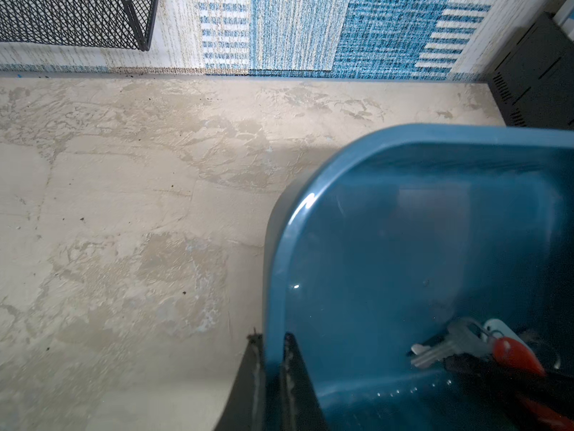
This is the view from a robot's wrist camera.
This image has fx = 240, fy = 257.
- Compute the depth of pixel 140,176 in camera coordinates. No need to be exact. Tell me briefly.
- 23 cm, roughly.
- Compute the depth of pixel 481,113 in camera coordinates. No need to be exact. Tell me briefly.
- 35 cm, roughly.
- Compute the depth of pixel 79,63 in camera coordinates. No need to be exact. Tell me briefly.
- 29 cm, roughly.
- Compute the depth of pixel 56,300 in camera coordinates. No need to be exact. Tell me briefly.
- 17 cm, roughly.
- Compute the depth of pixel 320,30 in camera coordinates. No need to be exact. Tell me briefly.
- 32 cm, roughly.
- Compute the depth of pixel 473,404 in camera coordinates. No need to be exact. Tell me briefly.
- 16 cm, roughly.
